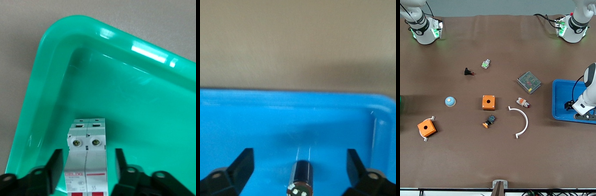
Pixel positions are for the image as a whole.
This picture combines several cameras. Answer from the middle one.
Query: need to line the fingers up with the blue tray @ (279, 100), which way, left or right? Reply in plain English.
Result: To line up with the blue tray @ (279, 100), the gripper must shift left.
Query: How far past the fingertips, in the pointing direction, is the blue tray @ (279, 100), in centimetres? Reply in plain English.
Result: In the gripper's forward direction, the gap from the tips to the blue tray @ (279, 100) measures 3.0 cm.
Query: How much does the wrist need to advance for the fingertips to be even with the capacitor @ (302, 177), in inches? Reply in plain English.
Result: The fingertips would come level with the capacitor @ (302, 177) after a forward move of 1.0 in.
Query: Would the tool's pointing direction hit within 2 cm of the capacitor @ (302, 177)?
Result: nope
